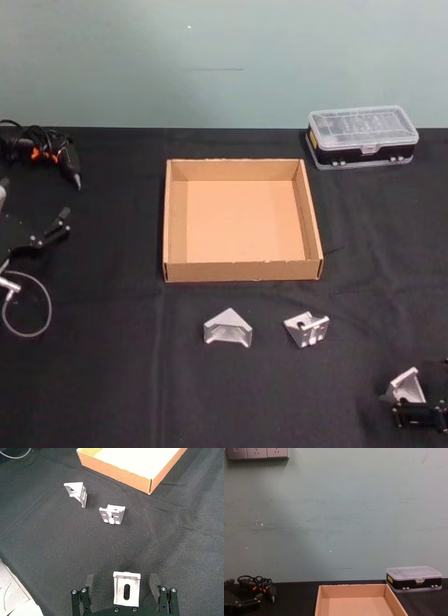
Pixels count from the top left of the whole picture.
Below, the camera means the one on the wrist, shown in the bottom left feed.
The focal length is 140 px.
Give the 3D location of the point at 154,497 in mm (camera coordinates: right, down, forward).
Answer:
(87, -72, 282)

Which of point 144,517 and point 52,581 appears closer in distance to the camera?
point 52,581

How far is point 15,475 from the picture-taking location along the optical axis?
373 mm

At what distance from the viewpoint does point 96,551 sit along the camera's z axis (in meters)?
0.243

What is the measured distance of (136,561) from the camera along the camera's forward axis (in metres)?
0.227

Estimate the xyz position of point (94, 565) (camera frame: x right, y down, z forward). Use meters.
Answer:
(-0.029, 0.056, 0.232)

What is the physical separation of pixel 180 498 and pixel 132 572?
0.577 feet

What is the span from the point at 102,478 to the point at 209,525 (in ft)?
0.787

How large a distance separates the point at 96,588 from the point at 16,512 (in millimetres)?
254

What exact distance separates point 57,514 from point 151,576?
22.7 centimetres

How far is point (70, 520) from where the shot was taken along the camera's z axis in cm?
28.2

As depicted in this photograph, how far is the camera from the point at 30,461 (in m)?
0.394

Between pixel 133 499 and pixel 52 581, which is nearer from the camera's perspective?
pixel 52 581

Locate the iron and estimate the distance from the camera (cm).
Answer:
(126, 588), 18.4 cm

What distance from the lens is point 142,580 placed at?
213 millimetres

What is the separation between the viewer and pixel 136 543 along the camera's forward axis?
24.1 centimetres

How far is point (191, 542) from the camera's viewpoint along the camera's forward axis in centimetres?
23.1

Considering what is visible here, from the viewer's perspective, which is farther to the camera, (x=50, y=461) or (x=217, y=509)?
(x=50, y=461)
